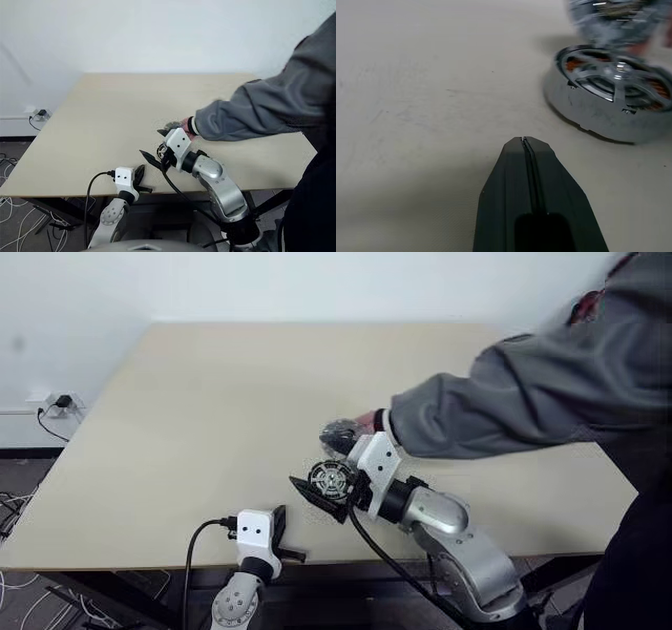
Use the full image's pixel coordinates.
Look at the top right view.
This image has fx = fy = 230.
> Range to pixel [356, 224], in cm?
9 cm.
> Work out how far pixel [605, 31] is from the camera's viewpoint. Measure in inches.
7 in.
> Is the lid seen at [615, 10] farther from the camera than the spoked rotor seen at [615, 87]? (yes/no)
Yes.
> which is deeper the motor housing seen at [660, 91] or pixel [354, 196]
The motor housing seen at [660, 91].
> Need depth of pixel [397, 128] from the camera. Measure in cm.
13 cm.
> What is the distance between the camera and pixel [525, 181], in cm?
7 cm.
